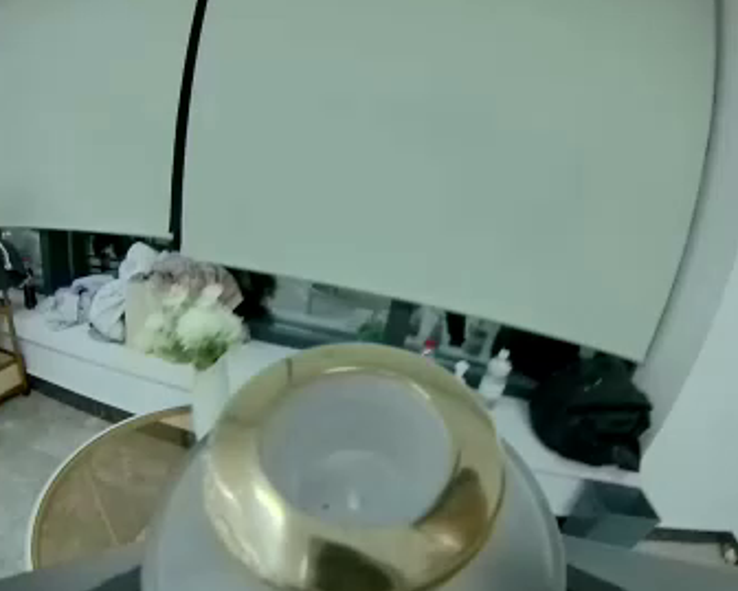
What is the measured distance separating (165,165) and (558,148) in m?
1.282

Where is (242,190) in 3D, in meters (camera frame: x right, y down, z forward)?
(-0.408, -0.358, 1.066)

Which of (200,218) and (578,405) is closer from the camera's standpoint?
(578,405)

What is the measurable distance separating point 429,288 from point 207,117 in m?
0.933

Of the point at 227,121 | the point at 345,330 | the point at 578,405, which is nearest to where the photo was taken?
the point at 578,405

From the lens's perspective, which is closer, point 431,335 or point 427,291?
point 427,291

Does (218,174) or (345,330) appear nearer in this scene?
(218,174)

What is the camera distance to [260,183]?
41.64 inches

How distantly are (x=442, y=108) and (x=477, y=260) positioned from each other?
473 mm

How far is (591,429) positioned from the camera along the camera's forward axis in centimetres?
90.0

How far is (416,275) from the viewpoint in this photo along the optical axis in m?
1.059

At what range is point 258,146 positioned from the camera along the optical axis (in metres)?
1.039

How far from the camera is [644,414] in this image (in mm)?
893

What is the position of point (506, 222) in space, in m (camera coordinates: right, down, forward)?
(0.421, -0.234, 1.013)

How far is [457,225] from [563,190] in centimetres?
35.7

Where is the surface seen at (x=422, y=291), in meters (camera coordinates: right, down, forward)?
(0.171, -0.016, 1.064)

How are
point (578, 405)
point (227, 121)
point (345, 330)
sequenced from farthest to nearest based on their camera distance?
point (345, 330) → point (227, 121) → point (578, 405)

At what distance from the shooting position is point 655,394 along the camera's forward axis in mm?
942

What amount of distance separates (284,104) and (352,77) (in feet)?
0.732

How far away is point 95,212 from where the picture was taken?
1.114 metres

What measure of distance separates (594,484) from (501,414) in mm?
385

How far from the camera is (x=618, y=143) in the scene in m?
0.934

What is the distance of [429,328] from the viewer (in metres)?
1.182
